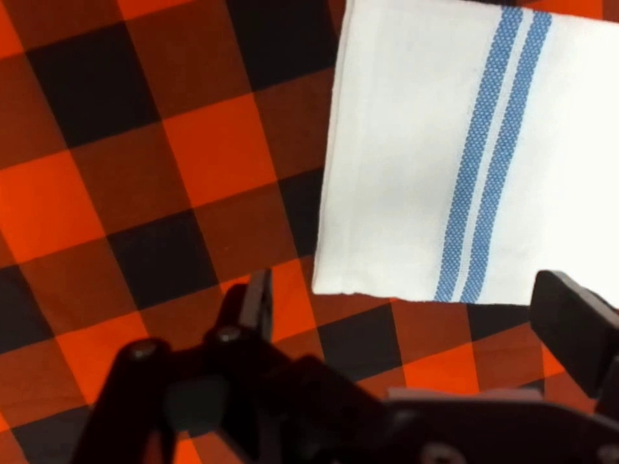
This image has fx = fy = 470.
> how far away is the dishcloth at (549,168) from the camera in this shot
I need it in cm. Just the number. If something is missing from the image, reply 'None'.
23.3
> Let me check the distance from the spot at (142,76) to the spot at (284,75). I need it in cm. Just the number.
5.9
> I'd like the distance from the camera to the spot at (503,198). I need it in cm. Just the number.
23.4
